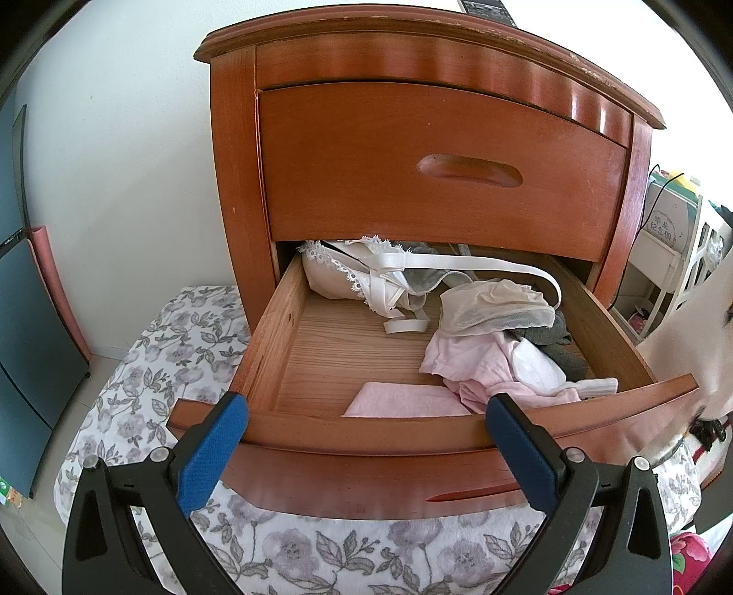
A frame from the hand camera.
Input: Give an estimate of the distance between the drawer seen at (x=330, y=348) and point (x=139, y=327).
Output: approx. 1068 mm
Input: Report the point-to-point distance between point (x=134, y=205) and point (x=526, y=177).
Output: approx. 955 mm
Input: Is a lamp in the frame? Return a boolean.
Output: false
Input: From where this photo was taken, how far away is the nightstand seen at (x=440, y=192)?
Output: approx. 230 mm
